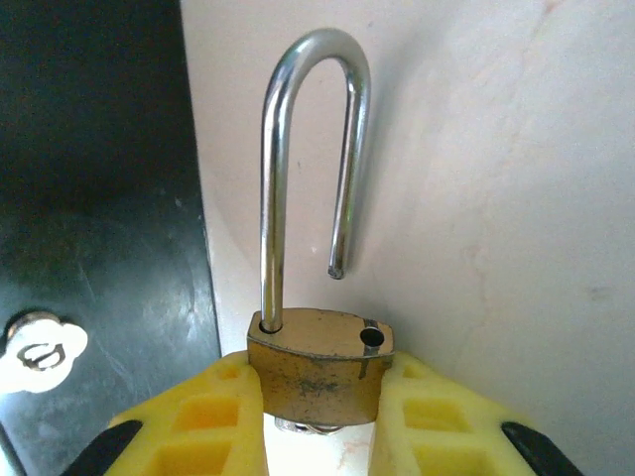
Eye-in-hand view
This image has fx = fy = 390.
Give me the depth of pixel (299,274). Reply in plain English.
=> As far as I can tell, pixel (299,274) is 11.1 cm from the camera.
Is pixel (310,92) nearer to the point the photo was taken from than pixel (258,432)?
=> No.
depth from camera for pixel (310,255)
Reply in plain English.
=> Seen from the camera, pixel (310,255) lies at a depth of 10.5 cm.
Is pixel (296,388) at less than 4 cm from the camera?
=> No.
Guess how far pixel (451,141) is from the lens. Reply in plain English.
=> The z-distance from the camera to pixel (451,141) is 6.8 cm.
